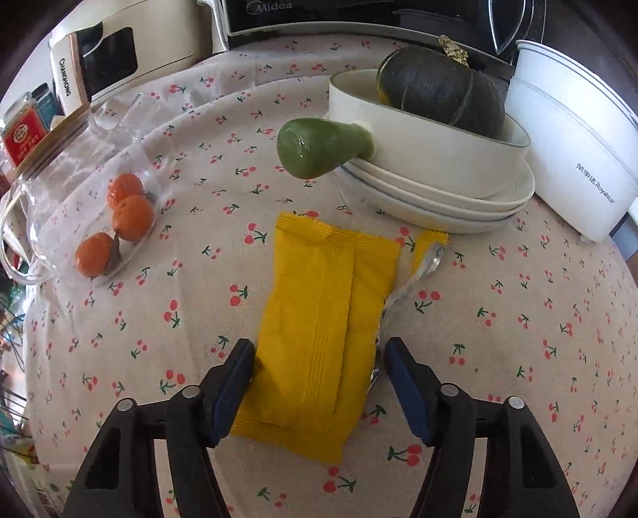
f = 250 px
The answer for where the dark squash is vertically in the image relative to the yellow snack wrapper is up.
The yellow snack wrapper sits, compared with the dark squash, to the left in the photo.
